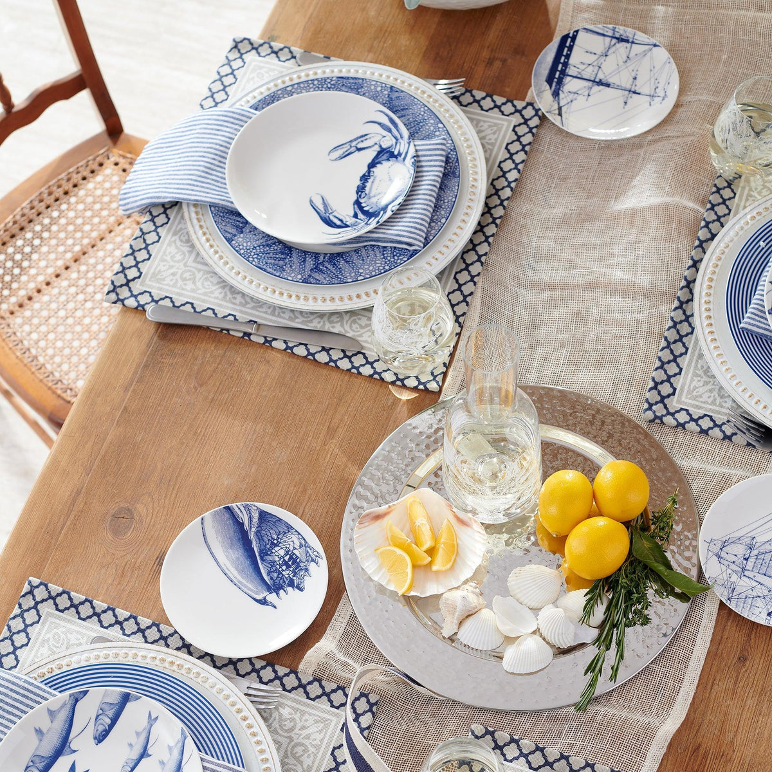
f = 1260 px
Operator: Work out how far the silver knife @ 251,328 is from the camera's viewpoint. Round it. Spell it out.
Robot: one hundred thirty-four centimetres
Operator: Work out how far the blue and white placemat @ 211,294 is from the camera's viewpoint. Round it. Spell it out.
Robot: one hundred thirty-six centimetres
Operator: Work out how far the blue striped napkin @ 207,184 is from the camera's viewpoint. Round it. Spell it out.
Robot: one hundred thirty-seven centimetres
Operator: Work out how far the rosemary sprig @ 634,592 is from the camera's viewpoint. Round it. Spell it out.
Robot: one hundred thirteen centimetres
